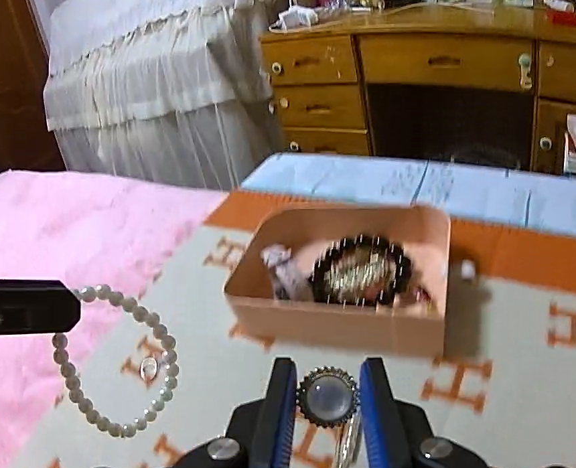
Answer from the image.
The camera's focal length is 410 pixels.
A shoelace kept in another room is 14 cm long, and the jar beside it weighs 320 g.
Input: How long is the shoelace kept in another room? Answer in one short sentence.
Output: The shoelace is 14 cm long.
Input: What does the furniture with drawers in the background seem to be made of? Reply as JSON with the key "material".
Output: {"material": "wood"}
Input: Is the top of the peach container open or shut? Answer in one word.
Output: Open
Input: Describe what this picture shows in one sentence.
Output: A black gripper holds a small round ornament in front of a peach box of jewellery on a patterned cloth, with a loop of pale beads to the left and wooden drawers behind.
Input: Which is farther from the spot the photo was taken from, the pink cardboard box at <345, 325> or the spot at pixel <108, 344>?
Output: The spot at pixel <108, 344>
